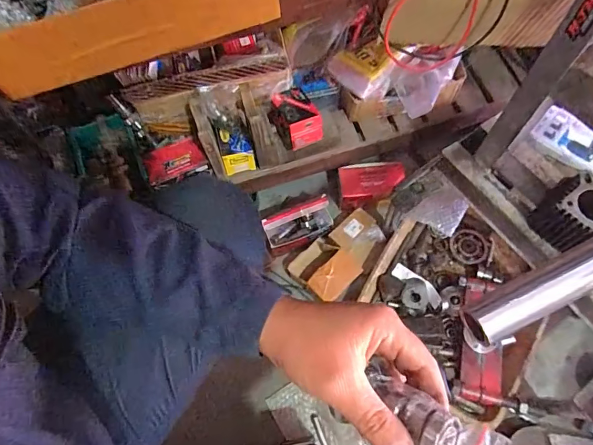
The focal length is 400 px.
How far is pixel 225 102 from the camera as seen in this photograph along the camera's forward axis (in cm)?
63.6

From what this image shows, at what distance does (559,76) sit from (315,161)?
0.399 m

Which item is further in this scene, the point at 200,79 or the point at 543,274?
the point at 200,79

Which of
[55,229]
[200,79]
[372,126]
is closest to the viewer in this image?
[55,229]

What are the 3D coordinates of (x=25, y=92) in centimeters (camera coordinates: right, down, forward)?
(-24.5, -11.8, 36.5)

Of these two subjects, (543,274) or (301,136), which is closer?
(543,274)

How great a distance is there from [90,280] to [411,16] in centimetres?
41.8

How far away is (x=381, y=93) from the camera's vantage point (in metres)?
0.712

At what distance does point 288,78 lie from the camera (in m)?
0.679

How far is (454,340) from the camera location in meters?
0.695

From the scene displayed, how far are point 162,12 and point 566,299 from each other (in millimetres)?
361

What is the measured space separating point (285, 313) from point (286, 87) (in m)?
0.505

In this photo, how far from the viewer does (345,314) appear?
11.24 inches

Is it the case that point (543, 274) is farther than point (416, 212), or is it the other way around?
point (416, 212)

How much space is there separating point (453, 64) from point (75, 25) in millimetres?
587

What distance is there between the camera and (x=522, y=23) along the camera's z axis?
455 millimetres

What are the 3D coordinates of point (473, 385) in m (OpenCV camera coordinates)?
(0.282, 0.259, 0.636)

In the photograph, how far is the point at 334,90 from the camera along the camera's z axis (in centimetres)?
74.6

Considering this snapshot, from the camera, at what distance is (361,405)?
0.249m

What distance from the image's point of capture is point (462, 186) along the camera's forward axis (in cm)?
63.2

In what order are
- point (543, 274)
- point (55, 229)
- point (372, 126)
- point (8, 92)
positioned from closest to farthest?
point (543, 274) → point (55, 229) → point (8, 92) → point (372, 126)

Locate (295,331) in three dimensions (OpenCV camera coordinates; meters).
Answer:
(-0.001, 0.076, 0.281)

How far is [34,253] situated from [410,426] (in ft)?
0.939
